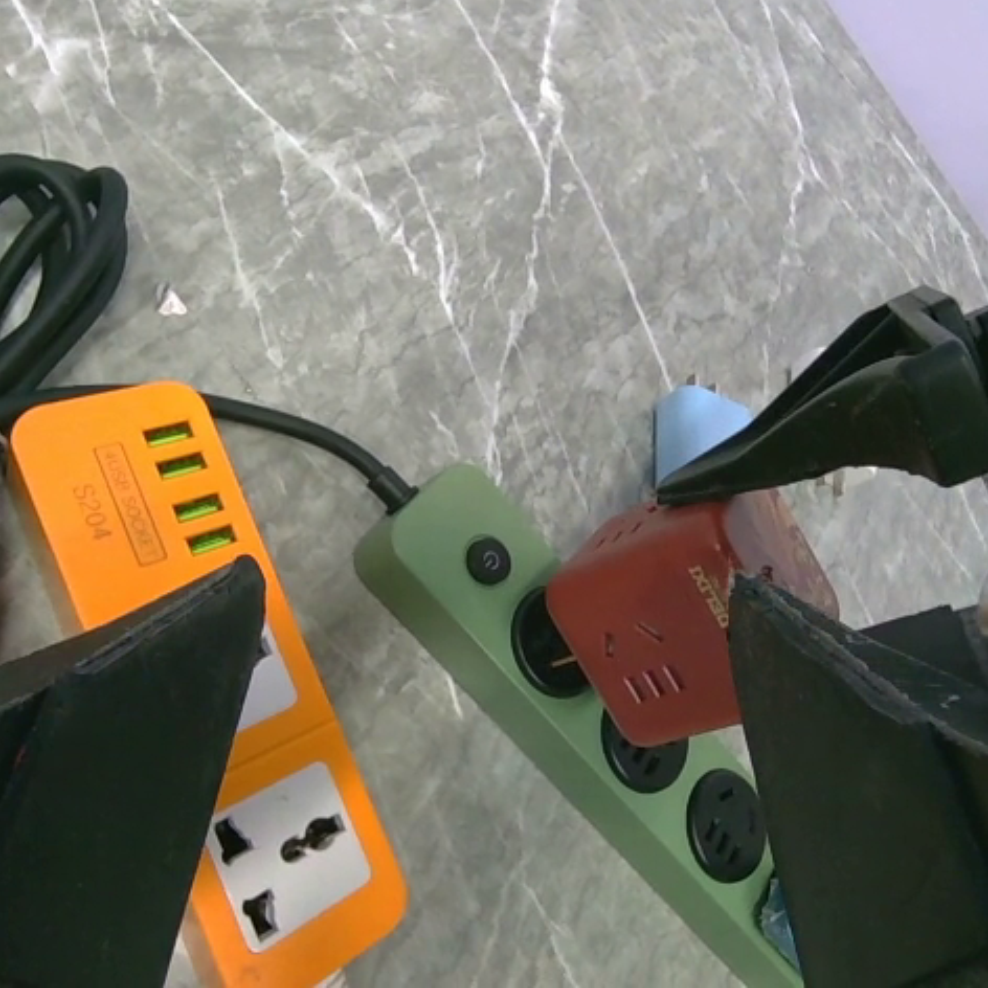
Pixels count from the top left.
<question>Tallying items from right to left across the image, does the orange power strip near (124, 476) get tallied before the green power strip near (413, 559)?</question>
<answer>no</answer>
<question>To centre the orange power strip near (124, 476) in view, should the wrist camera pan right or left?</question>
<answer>left</answer>
